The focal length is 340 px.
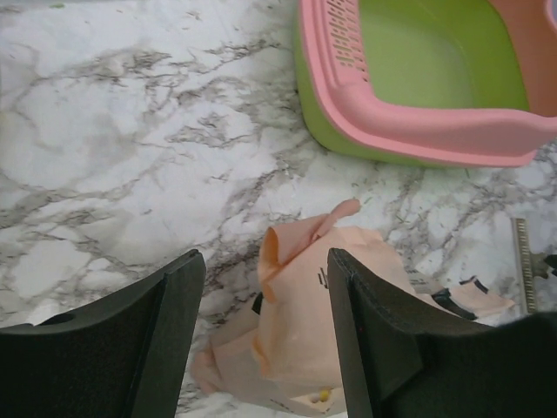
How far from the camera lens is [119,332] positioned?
70mm

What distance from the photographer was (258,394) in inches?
10.53

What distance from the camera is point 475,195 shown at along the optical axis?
1.694 feet

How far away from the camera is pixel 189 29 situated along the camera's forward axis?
1.278ft

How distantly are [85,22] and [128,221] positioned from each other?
213 mm

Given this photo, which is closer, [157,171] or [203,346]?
[203,346]

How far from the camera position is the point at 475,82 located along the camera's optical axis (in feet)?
1.79

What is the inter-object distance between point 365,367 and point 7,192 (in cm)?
32.9

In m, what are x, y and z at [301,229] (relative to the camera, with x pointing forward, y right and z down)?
(0.215, 0.012, 0.010)

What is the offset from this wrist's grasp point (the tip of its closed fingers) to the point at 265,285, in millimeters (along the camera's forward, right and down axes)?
(27, -1, 18)

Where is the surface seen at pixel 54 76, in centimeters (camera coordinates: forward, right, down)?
(32.2, -21.7, -13.1)

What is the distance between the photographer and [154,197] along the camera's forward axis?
33.3 centimetres

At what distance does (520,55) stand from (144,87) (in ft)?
1.69

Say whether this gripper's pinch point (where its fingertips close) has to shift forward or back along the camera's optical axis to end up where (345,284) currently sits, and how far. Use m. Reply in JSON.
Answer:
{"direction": "back", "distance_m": 0.040}

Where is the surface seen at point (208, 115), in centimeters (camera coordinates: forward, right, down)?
(37.4, -8.1, -10.8)

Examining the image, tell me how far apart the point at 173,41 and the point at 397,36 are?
339mm

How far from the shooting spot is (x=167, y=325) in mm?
99

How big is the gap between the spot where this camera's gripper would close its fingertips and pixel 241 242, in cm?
21.1

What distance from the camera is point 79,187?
0.31 meters

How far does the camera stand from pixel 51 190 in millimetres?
300

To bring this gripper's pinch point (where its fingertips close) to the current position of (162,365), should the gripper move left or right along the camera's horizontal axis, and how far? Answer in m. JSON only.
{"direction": "left", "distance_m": 0.026}

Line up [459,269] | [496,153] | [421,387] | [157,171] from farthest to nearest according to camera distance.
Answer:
[459,269] > [496,153] > [157,171] > [421,387]

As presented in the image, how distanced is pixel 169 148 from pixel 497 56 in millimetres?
505

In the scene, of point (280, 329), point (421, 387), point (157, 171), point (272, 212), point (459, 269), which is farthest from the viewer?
point (459, 269)

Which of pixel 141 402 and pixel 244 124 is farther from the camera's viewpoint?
pixel 244 124

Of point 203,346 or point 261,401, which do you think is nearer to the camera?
point 261,401

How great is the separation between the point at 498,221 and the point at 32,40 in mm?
632
